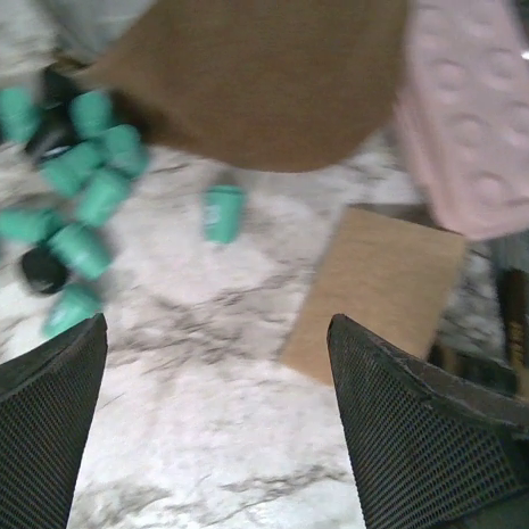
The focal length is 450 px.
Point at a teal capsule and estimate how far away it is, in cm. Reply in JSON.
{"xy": [79, 304], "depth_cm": 33.3}
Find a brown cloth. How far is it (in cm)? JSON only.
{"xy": [250, 84], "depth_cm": 29.6}
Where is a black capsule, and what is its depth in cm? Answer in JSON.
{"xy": [46, 275], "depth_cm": 32.7}
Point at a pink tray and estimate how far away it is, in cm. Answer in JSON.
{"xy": [476, 125], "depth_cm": 34.6}
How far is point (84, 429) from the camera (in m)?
0.123
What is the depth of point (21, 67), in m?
0.386
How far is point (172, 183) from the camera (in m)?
0.384
